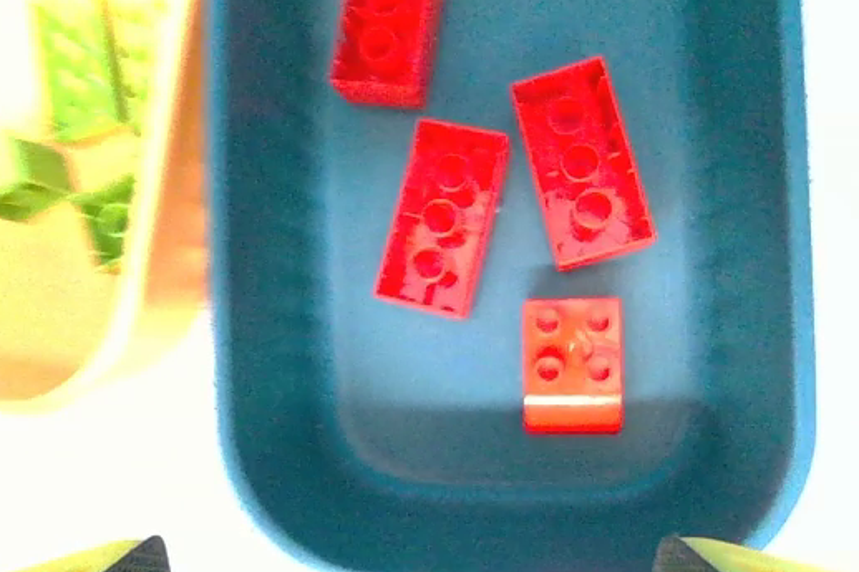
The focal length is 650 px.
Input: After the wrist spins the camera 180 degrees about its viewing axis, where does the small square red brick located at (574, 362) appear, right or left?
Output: Left
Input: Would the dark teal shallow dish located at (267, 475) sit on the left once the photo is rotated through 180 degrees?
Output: No
